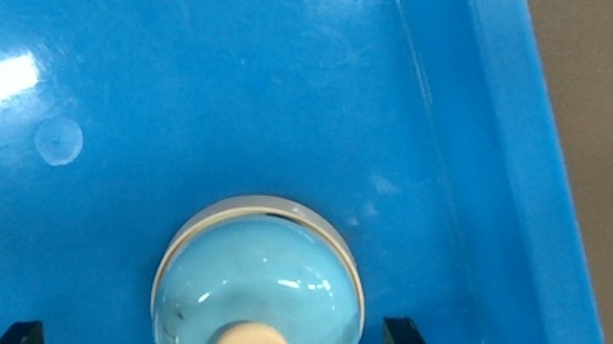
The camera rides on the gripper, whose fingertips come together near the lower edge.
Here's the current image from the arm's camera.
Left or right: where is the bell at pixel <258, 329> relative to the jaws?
right
